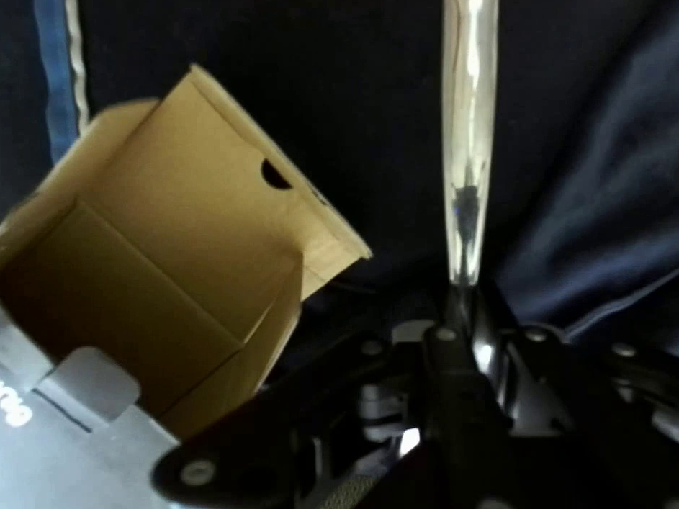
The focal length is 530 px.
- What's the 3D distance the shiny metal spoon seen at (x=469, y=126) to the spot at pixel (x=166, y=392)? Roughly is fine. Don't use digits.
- Sixteen centimetres
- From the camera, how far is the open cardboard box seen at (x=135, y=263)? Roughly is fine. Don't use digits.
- Twenty centimetres
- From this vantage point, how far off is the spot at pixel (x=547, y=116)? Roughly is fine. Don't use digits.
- Nineteen centimetres
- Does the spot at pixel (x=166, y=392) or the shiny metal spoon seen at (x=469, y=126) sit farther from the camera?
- The spot at pixel (x=166, y=392)
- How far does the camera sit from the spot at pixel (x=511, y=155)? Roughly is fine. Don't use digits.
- Nineteen centimetres
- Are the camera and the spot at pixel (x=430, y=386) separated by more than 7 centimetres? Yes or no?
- Yes
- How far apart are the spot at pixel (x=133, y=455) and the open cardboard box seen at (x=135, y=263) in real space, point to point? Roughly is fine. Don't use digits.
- Eight centimetres
